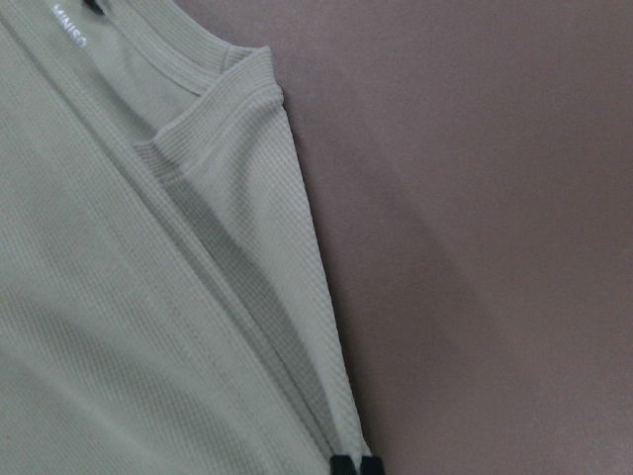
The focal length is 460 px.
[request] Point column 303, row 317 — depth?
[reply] 183 mm
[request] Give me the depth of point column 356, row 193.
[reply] 199 mm
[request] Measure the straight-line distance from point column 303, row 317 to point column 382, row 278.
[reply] 38 mm
